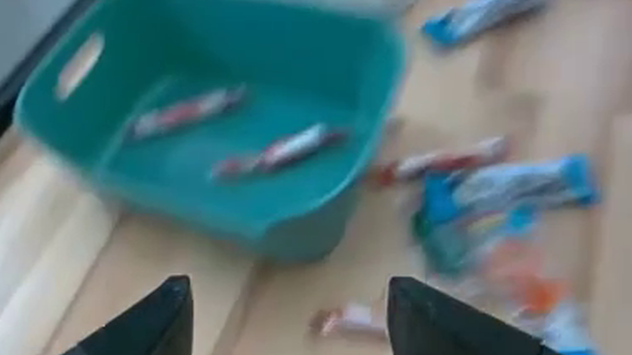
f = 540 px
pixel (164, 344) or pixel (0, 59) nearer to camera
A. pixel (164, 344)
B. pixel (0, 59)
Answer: A
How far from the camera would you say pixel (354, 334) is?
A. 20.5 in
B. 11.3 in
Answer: B
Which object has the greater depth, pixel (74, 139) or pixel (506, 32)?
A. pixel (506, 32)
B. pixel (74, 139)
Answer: A
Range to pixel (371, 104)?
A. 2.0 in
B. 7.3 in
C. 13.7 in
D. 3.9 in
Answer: C
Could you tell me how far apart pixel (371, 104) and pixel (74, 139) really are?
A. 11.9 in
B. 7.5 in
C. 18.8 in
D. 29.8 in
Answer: B
